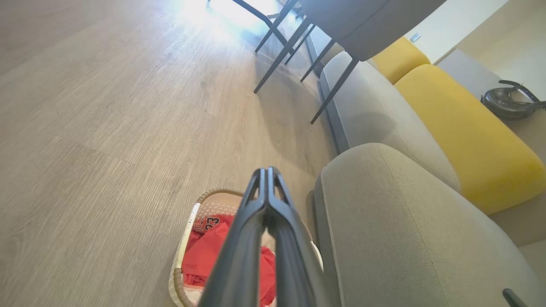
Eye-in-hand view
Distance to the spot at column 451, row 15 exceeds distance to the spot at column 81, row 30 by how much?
137 centimetres
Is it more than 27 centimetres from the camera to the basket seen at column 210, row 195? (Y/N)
Y
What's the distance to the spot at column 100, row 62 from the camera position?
66 centimetres
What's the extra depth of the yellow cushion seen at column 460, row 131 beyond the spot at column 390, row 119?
31 centimetres
